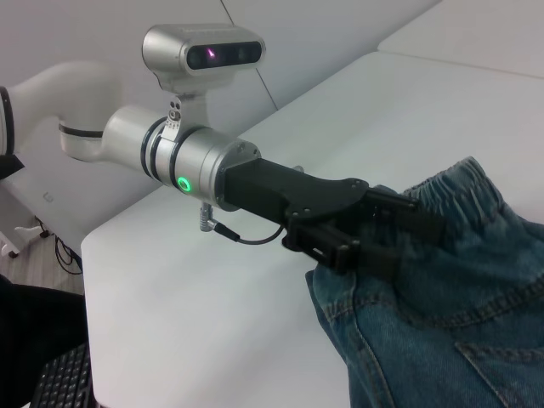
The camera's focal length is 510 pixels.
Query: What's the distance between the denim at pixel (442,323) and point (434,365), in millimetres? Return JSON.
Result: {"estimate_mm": 44}
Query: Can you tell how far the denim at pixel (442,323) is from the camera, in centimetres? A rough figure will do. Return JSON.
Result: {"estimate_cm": 38}
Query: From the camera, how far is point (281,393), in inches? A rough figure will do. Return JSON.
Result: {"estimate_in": 16}
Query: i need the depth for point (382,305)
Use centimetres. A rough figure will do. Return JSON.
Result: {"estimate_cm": 37}
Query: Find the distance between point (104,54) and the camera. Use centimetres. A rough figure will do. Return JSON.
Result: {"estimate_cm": 78}
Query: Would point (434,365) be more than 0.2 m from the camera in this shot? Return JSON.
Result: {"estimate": true}
